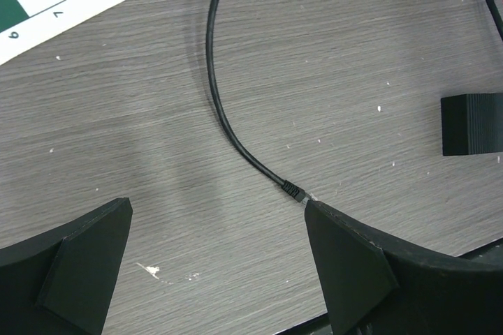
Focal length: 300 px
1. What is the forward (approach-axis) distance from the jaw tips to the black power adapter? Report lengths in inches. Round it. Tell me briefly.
7 inches more.
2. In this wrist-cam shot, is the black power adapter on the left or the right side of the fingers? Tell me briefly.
From what I can see, right.
